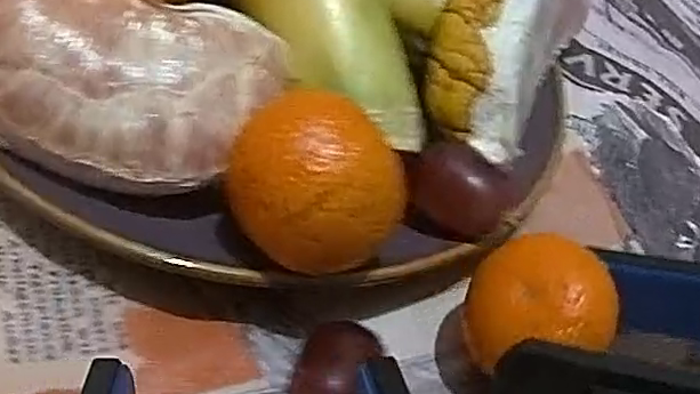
Scanning this photo from bottom to top, which do you reach first, the peeled pomelo segment or the smaller mandarin at (316,179)?
a: the smaller mandarin
b: the peeled pomelo segment
Answer: a
An arrow in the image starts at the smaller mandarin at (316,179) and ends at the pomelo wedge. Ignoring vertical movement, which way does it point, left or right?
a: left
b: right
Answer: b
If you scatter-plot the objects' pixel coordinates on matplotlib's default y-up axes without inverting them, which of the peeled pomelo segment or the smaller mandarin at (316,179) is plotted lower?
a: the peeled pomelo segment
b: the smaller mandarin
Answer: a
If a pointer moved straight across the picture from left to right, would it pass the smaller mandarin at (316,179) before the pomelo wedge?
a: no
b: yes
Answer: b
